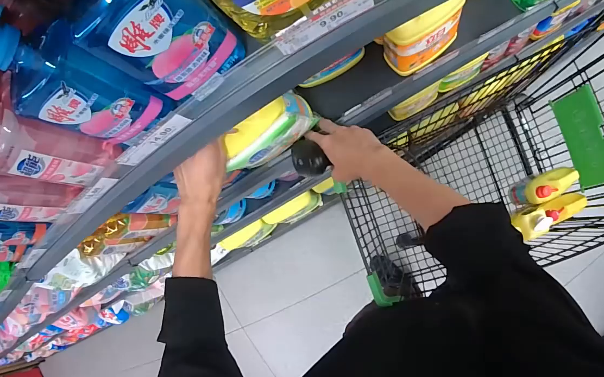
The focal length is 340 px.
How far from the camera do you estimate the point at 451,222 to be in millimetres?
342

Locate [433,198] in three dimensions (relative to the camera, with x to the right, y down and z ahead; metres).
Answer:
(0.149, 0.014, 0.361)

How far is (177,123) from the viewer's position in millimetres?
335

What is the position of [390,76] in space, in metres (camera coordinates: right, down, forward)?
(0.202, -0.260, 0.729)

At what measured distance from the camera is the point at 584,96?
0.595 meters

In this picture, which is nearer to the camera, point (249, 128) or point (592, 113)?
point (249, 128)

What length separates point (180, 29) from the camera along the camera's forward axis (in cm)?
23.5

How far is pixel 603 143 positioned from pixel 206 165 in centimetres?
88.4

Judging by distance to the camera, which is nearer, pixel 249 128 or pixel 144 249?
pixel 249 128

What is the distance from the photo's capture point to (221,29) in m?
0.276

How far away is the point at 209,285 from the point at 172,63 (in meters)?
0.307

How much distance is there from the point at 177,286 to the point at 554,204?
33.73 inches

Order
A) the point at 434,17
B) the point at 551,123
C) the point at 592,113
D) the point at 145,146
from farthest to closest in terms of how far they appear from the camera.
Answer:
the point at 551,123
the point at 592,113
the point at 434,17
the point at 145,146

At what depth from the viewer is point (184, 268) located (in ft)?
1.417

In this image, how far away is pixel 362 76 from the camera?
686mm

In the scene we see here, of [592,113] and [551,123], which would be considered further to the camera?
[551,123]

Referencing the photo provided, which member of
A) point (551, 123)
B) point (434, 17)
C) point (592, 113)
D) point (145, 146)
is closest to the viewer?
point (145, 146)

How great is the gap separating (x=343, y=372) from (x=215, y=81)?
0.369 meters

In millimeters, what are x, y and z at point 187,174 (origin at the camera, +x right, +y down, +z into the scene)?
(-153, -15, 428)

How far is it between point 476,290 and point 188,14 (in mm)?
385

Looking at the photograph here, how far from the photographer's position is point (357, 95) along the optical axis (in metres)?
0.705

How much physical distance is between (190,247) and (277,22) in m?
0.305

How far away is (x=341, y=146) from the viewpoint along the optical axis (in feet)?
1.664
